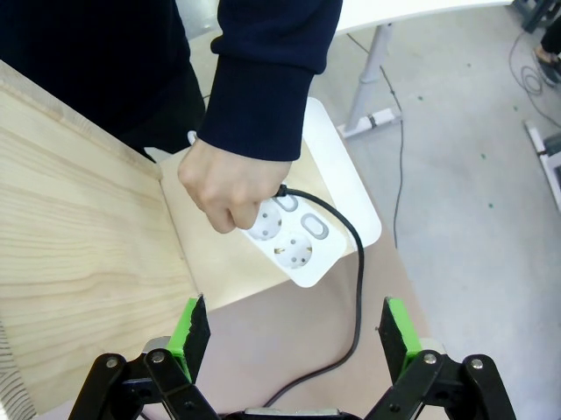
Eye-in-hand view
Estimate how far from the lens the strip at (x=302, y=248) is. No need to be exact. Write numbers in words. thirty-two centimetres
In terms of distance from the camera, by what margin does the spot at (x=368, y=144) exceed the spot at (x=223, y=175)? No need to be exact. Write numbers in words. one hundred fourteen centimetres
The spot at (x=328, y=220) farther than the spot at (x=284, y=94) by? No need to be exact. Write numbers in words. fourteen centimetres
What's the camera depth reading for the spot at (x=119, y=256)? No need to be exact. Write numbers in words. twenty-two centimetres
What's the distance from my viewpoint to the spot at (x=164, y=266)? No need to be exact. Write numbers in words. thirty centimetres
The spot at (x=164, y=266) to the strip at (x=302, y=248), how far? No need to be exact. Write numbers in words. fourteen centimetres
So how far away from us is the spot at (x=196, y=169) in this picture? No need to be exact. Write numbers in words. twenty-four centimetres
